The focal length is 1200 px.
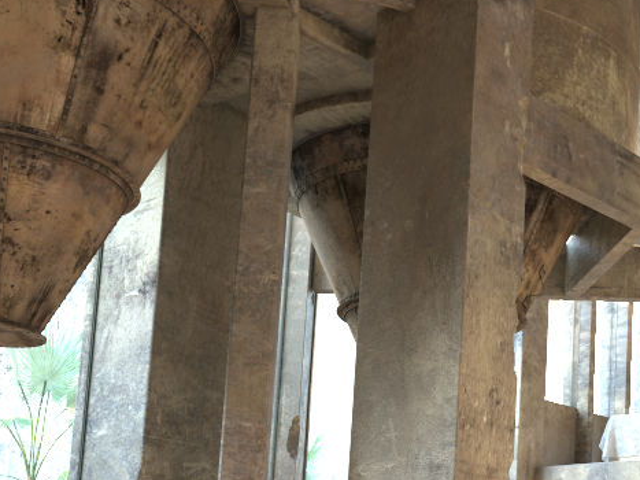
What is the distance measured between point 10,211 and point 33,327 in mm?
887

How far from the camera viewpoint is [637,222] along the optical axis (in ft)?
38.5

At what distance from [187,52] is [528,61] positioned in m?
2.57

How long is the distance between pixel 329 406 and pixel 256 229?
4867 cm

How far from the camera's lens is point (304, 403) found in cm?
1464

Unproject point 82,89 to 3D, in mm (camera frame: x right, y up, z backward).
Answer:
(-1634, 1010, -9040)

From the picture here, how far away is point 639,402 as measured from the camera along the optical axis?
183ft

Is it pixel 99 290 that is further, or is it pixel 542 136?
pixel 99 290

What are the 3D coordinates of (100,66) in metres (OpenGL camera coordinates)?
(-1.51, 1.17, -9.07)

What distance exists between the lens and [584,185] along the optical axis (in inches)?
440

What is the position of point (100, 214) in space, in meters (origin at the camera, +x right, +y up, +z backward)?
(-1.62, 0.16, -9.48)

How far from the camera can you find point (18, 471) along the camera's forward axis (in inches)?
1816

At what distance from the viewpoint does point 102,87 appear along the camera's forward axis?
9.12 metres

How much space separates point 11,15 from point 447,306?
350 centimetres

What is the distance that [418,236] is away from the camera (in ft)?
29.4

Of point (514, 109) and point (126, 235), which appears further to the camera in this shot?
point (126, 235)

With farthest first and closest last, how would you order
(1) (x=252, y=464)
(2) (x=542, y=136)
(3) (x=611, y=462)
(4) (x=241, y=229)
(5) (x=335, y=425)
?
(5) (x=335, y=425) → (3) (x=611, y=462) → (2) (x=542, y=136) → (4) (x=241, y=229) → (1) (x=252, y=464)

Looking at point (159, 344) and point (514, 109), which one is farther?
point (159, 344)

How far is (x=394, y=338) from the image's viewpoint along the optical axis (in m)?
8.89

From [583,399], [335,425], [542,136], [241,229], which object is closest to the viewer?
[241,229]

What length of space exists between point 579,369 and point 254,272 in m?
9.84

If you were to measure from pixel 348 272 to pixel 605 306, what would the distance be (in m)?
47.0

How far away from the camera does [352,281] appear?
12.2m
